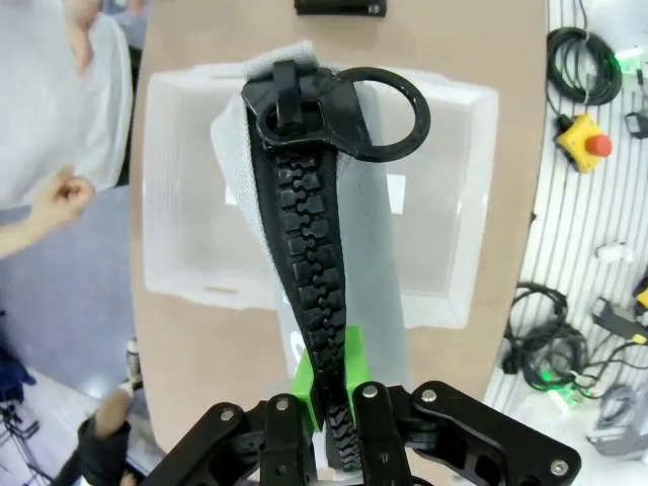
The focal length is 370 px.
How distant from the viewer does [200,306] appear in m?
0.55

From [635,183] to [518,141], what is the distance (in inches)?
14.01

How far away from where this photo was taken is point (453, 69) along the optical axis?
16.68 inches

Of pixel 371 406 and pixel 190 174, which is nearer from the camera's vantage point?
pixel 371 406

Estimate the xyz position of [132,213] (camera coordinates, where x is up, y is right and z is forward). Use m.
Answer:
(0.056, -0.305, 0.524)

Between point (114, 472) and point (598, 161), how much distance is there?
6.437ft

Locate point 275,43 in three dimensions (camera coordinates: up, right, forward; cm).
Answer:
(27.8, -6.7, 44.2)

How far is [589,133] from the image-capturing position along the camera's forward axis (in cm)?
47.4

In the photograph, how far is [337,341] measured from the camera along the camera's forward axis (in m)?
0.12

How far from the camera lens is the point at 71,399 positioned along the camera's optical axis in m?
1.88

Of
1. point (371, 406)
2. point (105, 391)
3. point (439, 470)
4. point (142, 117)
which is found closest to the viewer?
point (371, 406)

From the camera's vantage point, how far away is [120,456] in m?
1.30

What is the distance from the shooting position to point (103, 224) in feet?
4.93

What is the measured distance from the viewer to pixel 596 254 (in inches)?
22.48

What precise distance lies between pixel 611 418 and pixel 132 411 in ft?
7.05

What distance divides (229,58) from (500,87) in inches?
14.66

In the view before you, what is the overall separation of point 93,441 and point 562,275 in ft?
5.75

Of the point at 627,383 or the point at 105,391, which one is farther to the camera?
the point at 105,391

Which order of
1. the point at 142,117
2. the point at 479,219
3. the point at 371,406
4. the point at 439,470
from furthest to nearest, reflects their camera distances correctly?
the point at 439,470 → the point at 142,117 → the point at 479,219 → the point at 371,406

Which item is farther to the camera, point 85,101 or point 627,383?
point 627,383

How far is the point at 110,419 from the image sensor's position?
4.369ft

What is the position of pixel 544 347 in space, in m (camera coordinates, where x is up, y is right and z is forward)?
(-0.191, 0.422, 0.606)

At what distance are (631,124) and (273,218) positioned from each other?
730mm
